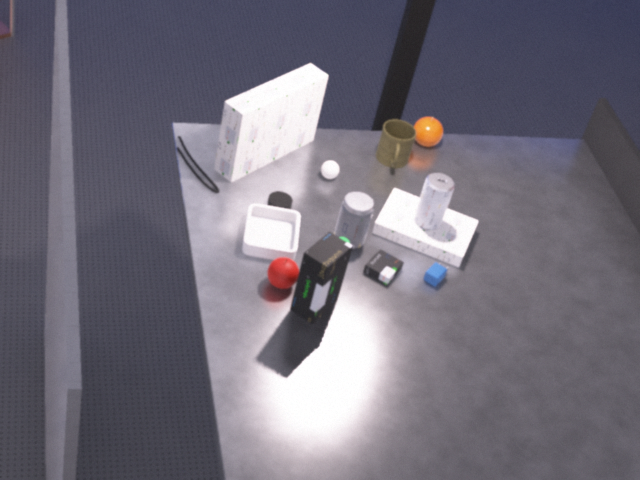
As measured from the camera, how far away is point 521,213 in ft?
8.712

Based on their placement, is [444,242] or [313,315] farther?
[444,242]

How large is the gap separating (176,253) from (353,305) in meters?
1.250

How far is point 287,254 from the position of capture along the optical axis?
7.708 ft

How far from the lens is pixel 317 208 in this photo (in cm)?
252.0

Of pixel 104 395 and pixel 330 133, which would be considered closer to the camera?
pixel 330 133

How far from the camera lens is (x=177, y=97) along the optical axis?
405.8 cm

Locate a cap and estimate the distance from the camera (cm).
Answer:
(280, 200), 248.9 cm

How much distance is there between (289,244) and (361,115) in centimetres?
187.7

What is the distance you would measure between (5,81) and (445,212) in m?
2.101

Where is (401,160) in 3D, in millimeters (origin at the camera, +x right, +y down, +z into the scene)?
(202, -197, 2681)

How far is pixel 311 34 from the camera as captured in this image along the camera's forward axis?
4.576 metres

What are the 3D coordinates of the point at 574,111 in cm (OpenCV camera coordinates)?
(106.2, -53.6, 452.2)

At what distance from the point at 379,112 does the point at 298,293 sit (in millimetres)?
1865

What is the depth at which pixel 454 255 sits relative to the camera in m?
2.446

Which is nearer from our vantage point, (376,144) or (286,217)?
(286,217)

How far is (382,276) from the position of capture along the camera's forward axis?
93.07 inches

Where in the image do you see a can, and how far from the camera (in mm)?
(434, 201), 2428 mm

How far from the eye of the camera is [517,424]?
84.40 inches
